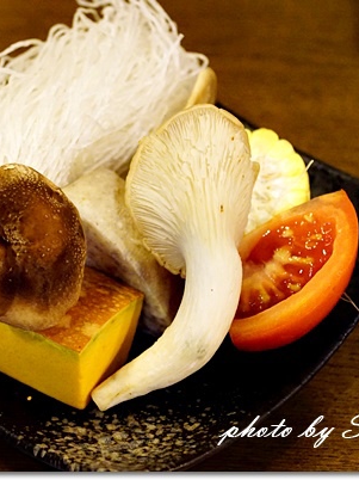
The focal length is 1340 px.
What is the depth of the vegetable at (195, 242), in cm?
50.6
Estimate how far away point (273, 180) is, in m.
0.536
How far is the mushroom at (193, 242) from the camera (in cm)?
50.6
